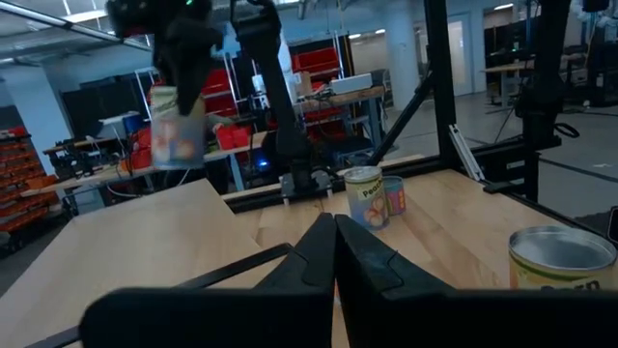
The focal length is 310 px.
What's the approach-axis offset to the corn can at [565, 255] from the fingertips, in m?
0.12
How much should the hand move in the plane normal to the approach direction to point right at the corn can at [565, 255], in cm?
20 right and 9 down
